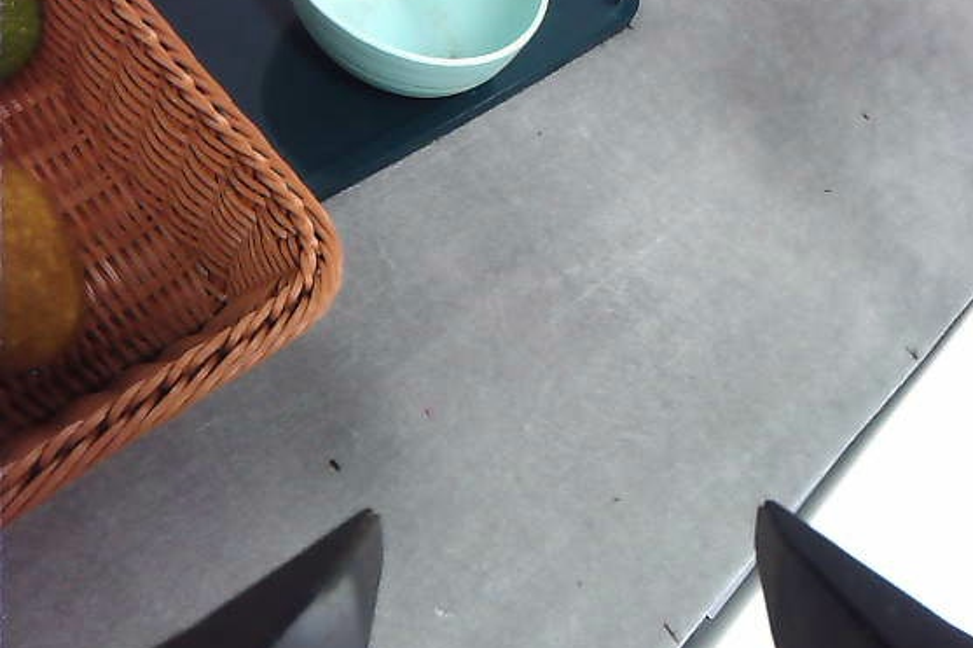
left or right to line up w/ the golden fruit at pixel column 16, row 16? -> Left
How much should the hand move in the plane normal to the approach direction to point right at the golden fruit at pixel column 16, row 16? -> 20.0 cm to the left / 8.0 cm up
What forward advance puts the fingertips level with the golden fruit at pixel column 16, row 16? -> 20.0 cm
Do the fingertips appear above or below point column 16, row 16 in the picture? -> Below
